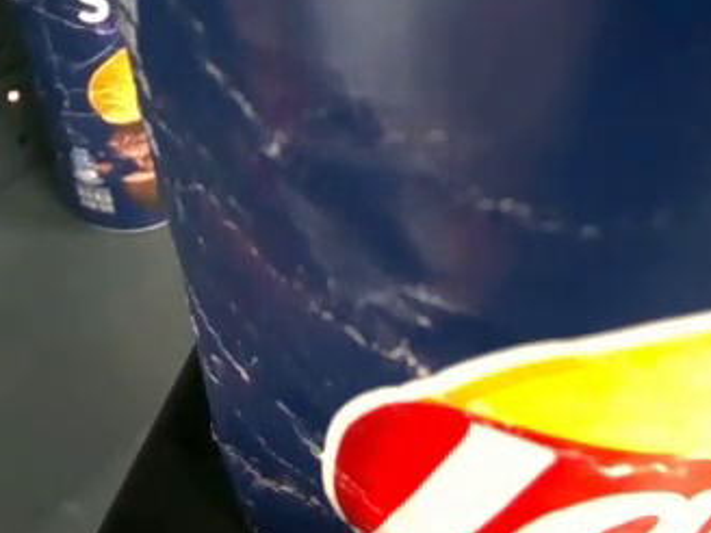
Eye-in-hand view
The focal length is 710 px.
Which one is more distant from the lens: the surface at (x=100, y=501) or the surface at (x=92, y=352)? the surface at (x=92, y=352)
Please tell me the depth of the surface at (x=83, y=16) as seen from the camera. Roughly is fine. 10 in
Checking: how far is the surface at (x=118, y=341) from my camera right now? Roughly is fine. 12 in
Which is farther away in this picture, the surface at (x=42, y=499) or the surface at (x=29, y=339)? the surface at (x=29, y=339)
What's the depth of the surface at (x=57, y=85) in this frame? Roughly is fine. 11 in
